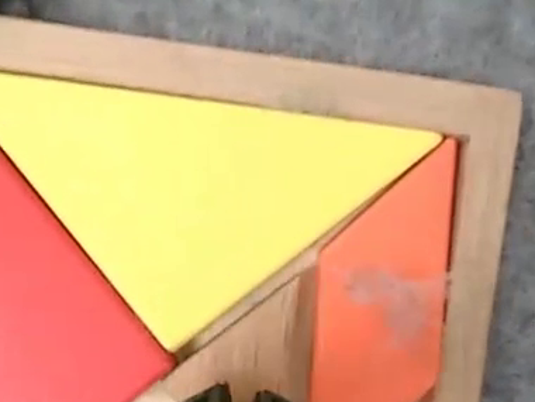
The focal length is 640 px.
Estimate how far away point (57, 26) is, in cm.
12.4
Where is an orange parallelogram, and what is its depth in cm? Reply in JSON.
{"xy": [383, 319], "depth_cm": 12.9}
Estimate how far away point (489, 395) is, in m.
0.139
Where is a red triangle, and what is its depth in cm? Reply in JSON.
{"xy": [3, 332], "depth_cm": 12.5}
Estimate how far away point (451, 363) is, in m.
0.131
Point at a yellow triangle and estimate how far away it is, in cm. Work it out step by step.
Position in the image: (186, 192)
Edge pixels: (159, 341), (192, 100)
Size in the image = √((192 − 159)² + (341 − 100)²) = 243 px
Actual size ≈ 4.8 cm
Depth = focal length × actual size ÷ size in the image = 640 × 4.8 ÷ 243 = 12.6 cm
